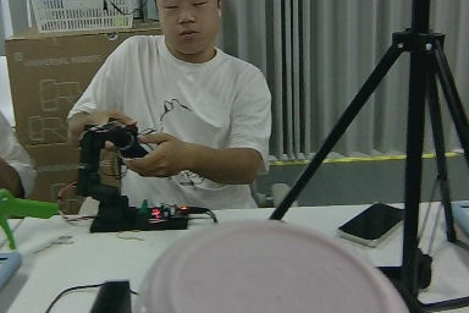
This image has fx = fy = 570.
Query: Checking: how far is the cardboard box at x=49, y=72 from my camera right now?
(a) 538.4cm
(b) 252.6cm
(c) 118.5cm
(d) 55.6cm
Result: (b) 252.6cm
